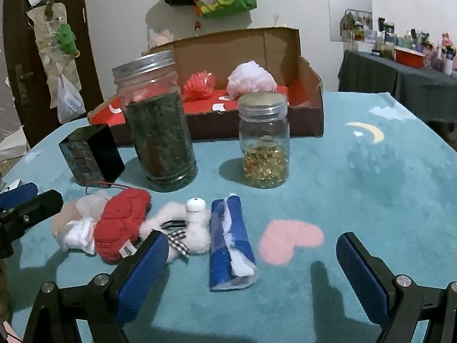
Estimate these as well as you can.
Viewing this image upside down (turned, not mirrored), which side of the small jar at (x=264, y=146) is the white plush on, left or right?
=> right
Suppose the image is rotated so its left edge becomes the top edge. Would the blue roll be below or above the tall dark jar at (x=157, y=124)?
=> below
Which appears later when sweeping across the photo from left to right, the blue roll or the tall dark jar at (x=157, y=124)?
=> the blue roll
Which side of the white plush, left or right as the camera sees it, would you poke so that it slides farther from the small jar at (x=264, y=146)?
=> right
